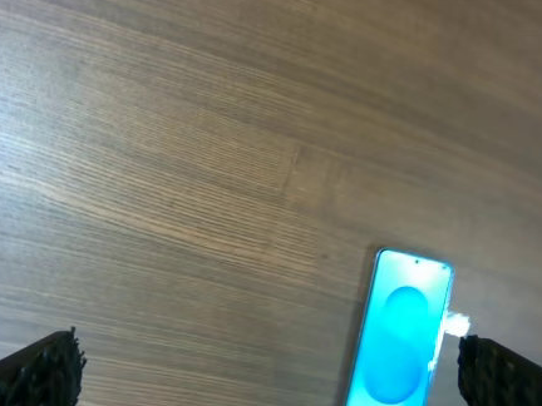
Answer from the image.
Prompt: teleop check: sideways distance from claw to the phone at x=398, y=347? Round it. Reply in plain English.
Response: The lateral move that lines the hand up with the phone at x=398, y=347 is 10 centimeters right.

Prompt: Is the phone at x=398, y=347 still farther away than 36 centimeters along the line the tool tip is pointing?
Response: no

